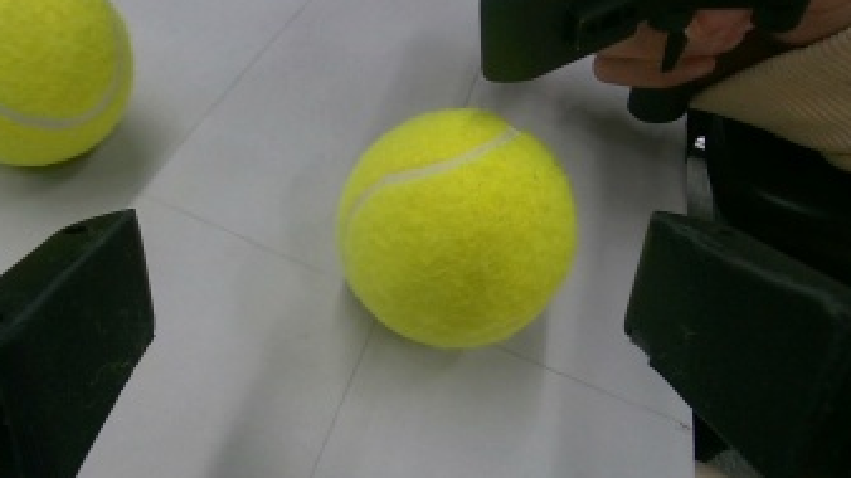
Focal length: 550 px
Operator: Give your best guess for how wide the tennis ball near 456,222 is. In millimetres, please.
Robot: 62 millimetres.
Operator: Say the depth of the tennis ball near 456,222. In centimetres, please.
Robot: 12.8 centimetres.
